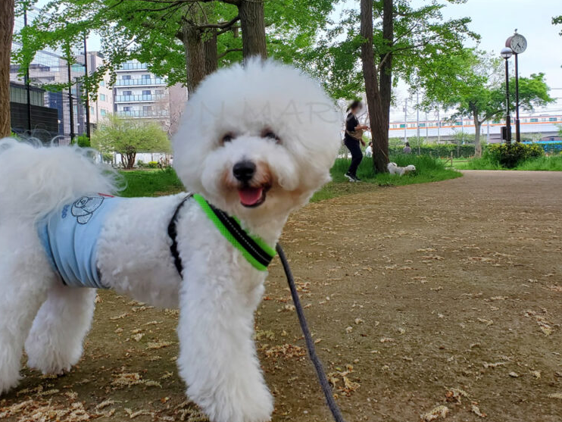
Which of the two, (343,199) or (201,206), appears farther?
(343,199)

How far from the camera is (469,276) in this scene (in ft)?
11.9

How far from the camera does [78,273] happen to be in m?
1.99

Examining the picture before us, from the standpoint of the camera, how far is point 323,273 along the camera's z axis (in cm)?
387

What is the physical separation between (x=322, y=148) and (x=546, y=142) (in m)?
53.8

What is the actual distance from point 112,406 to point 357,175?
9602 mm

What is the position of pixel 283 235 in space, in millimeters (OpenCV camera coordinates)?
(30, 271, 5315)

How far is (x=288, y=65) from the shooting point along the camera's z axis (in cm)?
203

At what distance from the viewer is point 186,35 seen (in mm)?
7685

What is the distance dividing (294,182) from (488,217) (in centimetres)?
511

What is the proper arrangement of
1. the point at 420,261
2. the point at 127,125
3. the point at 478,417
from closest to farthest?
1. the point at 478,417
2. the point at 420,261
3. the point at 127,125

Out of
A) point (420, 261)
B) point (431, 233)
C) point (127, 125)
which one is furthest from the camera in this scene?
point (127, 125)

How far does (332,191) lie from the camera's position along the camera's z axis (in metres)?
8.94

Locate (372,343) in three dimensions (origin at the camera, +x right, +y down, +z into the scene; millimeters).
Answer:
(484, 698, 2498)

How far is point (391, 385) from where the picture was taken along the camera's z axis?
205cm

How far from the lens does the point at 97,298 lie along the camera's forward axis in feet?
11.2

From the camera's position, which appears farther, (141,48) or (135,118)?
(135,118)

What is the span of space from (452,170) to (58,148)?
41.1 feet

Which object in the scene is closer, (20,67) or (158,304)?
(158,304)

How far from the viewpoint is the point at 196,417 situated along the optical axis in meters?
1.83

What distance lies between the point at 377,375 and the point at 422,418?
0.36 metres

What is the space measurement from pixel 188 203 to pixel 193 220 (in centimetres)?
11

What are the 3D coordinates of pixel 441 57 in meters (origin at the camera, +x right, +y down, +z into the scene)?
(4.18, -3.98, 11.72)
